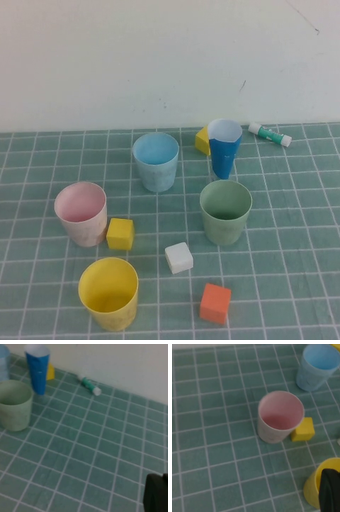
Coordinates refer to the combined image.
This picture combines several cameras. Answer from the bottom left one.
| estimated depth of the surface at 38,479 | 38.3 cm. |
| depth reading for the surface at 134,371 | 58.4 cm. |
| lens-to-surface at 72,463 distance | 42.1 cm. |
| lens-to-surface at 72,377 distance | 62.2 cm. |
| depth reading for the surface at 76,419 | 50.8 cm. |
